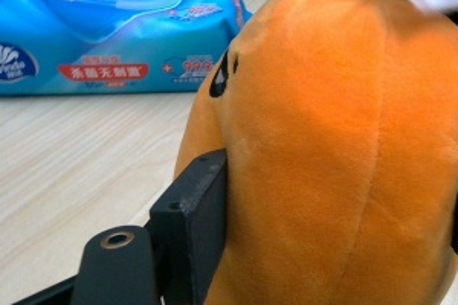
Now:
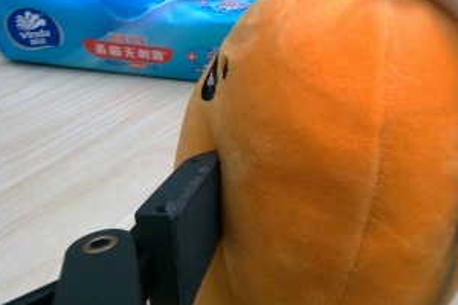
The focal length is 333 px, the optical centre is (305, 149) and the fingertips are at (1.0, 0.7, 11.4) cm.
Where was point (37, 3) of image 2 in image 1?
[8, 37]
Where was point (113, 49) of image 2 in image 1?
[89, 71]
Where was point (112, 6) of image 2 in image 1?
[80, 30]
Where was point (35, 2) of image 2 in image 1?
[6, 35]
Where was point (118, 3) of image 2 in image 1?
[86, 26]
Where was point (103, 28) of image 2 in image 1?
[74, 52]
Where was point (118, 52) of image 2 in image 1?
[94, 74]
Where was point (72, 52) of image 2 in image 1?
[49, 80]
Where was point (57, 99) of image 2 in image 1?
[41, 128]
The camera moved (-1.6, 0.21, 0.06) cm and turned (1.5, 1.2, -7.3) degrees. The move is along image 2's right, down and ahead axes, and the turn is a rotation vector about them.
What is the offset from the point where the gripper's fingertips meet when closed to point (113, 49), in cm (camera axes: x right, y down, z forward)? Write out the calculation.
In image 1: (89, 71)
Lens distortion: small
Corrected for the turn = (89, 71) rotated by (-1.5, -1.2, 7.3) degrees = (92, 52)
Shift in x = 92 - 113 = -21 px
Pixels from centre = 92 - 305 = -213 px
Depth = (focal length × move right - pixels from centre × move ahead) / shift = (333 × (-1.6) - (-213) × 0.06) / (-21) = (-532.8 - (-12.78)) / (-21) = -520.02 / (-21) = 24.8 cm
Right of the camera ≈ -14.4 cm
Down from the camera ≈ -7.6 cm
Offset = (right, down, depth) - fingertips = (-14.4, -7.6, 24.8) - (1.0, 0.7, 11.4) = (-15.4, -8.3, 13.4) cm
Between the fingers? no
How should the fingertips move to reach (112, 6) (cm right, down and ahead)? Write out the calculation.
In image 1: (80, 30)
Lens distortion: small
Corrected for the turn = (80, 30) rotated by (-1.5, -1.2, 7.3) degrees = (89, 10)
Shift in x = 89 - 112 = -23 px
Pixels from centre = 89 - 305 = -216 px
Depth = (focal length × move right - pixels from centre × move ahead) / shift = (333 × (-1.6) - (-216) × 0.06) / (-23) = (-532.8 - (-12.96)) / (-23) = -519.84 / (-23) = 22.6 cm
Right of the camera ≈ -13.3 cm
Down from the camera ≈ -9.8 cm
Offset = (right, down, depth) - fingertips = (-13.3, -9.8, 22.6) - (1.0, 0.7, 11.4) = (-14.3, -10.5, 11.2) cm
Between the fingers? no
